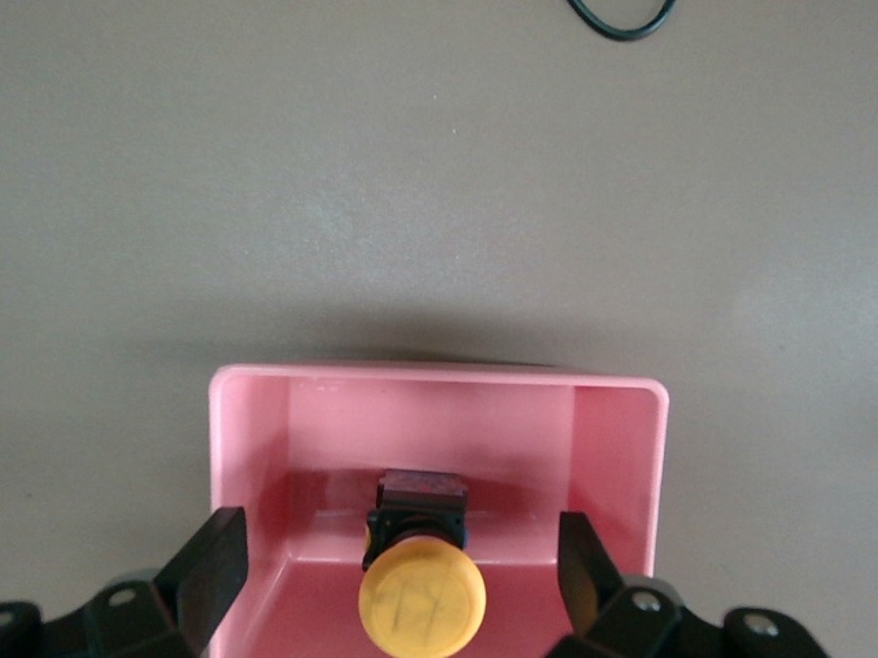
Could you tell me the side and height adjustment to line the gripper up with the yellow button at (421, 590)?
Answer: Right by 0.005 meters, down by 0.017 meters.
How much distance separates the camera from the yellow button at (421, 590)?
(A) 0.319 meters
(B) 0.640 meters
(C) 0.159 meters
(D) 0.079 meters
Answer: (C) 0.159 meters
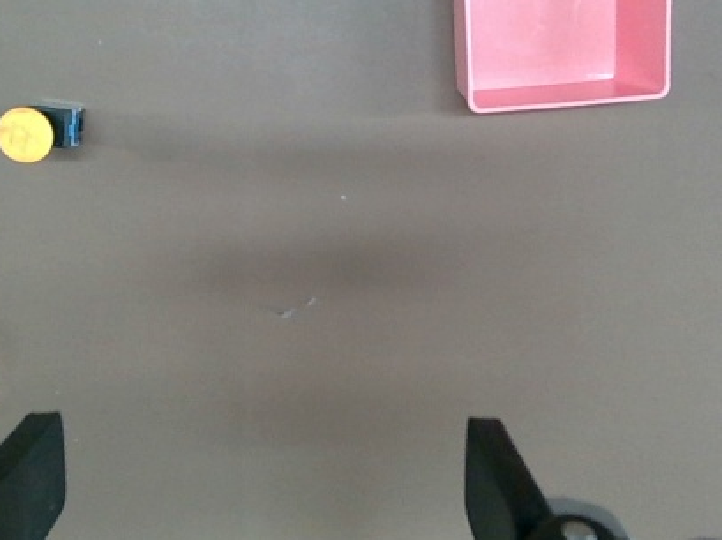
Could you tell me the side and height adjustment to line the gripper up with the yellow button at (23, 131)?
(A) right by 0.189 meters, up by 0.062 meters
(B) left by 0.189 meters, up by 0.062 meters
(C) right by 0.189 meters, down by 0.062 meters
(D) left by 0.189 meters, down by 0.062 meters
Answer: (B) left by 0.189 meters, up by 0.062 meters
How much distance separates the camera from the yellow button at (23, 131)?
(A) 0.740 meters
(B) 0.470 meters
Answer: (B) 0.470 meters
